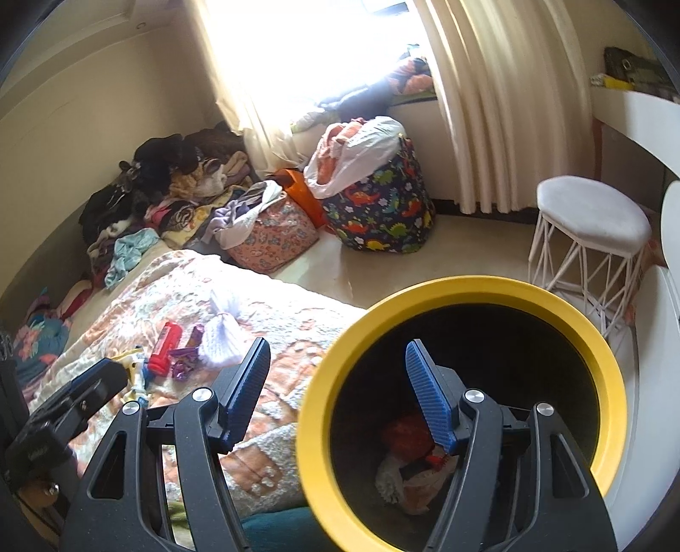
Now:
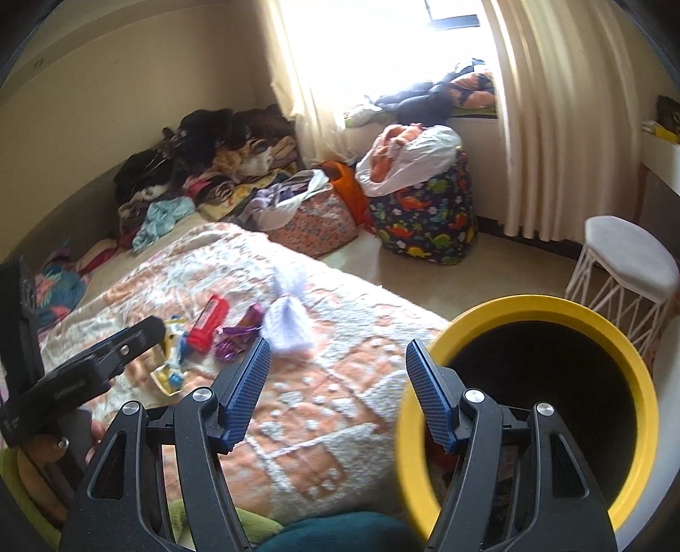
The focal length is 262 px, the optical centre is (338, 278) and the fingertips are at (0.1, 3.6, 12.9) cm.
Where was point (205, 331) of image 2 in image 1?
[161, 356]
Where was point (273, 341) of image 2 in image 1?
[211, 356]
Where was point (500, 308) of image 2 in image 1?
[422, 294]
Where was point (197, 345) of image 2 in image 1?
[156, 369]
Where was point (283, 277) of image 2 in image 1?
[218, 298]
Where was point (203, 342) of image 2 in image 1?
[161, 366]
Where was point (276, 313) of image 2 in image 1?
[212, 332]
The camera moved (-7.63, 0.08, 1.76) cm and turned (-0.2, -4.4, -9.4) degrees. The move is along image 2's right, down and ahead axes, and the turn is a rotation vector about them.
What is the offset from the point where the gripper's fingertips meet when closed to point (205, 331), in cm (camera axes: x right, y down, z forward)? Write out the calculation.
Same point in image 1: (161, 356)
Lens distortion: too large to triangulate
Depth by eye ≈ 31.9 cm
Right of the camera ≈ -18.2 cm
Down from the camera ≈ 7.2 cm
Offset = (right, down, depth) - fingertips = (-18.2, 7.2, 31.9) - (0.1, 3.6, 12.9) = (-18.3, 3.6, 19.0) cm
If I closed now, would that point be between the fingertips? no
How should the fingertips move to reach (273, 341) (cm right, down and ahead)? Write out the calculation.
Same point in image 1: (211, 356)
Lens distortion: too large to triangulate
Depth by eye ≈ 27.0 cm
Right of the camera ≈ -6.9 cm
Down from the camera ≈ 6.8 cm
Offset = (right, down, depth) - fingertips = (-6.9, 6.8, 27.0) - (0.1, 3.6, 12.9) = (-7.0, 3.2, 14.1) cm
If I closed now, would that point be between the fingertips? no
